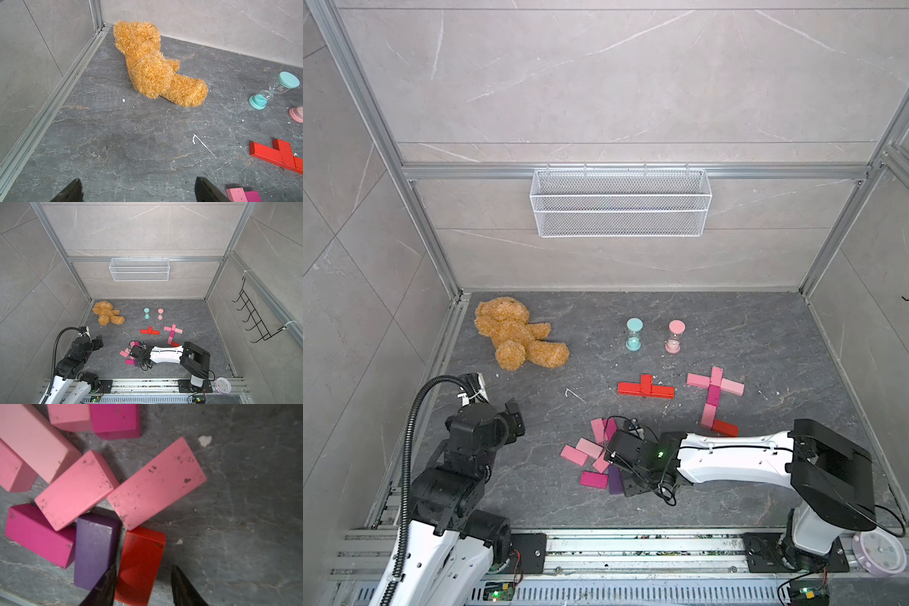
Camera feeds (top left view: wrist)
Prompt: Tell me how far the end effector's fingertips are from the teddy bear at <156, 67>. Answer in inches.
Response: 6.6 inches

